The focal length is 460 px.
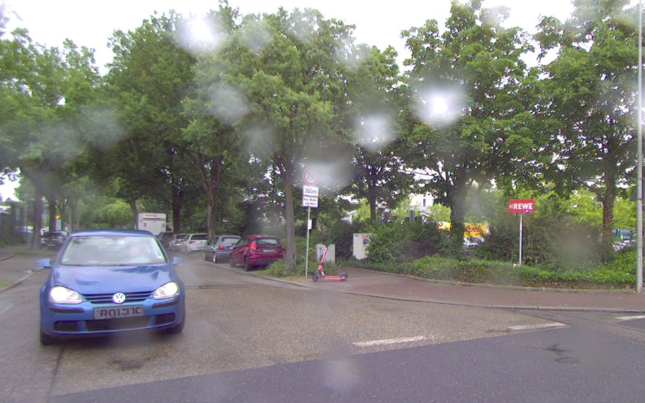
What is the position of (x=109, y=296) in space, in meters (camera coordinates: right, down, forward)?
(-2.62, 1.14, 5.94)

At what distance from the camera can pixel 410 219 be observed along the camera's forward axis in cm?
1915

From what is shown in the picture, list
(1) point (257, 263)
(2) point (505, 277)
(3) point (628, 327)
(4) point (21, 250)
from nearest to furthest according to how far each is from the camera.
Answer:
(3) point (628, 327) → (2) point (505, 277) → (1) point (257, 263) → (4) point (21, 250)

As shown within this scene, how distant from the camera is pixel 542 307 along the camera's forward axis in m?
9.12

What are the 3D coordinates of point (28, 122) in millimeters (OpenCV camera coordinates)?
(-15582, -4005, 26598)

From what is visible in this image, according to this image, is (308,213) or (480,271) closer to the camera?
(480,271)

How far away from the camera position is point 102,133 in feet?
95.5

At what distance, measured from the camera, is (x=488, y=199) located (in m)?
34.0

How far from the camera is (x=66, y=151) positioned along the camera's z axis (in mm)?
26234

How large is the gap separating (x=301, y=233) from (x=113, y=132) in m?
12.1

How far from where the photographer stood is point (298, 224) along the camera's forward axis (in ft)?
107

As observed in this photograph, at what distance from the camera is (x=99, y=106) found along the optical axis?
83.0ft

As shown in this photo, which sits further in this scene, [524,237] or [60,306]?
[524,237]

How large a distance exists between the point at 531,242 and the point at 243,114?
9.47 metres

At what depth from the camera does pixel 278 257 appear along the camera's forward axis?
17593 mm

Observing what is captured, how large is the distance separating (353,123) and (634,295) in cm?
929

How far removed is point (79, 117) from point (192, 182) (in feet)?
65.9

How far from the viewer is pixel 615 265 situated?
1365 cm

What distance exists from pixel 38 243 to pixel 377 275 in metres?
25.7

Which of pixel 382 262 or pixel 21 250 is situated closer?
pixel 382 262

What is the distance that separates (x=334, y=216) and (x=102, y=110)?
13048 millimetres

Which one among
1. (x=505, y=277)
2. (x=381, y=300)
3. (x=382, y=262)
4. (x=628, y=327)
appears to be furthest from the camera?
(x=382, y=262)

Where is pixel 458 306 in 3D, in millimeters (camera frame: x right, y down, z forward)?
(2769, 2056, 9116)
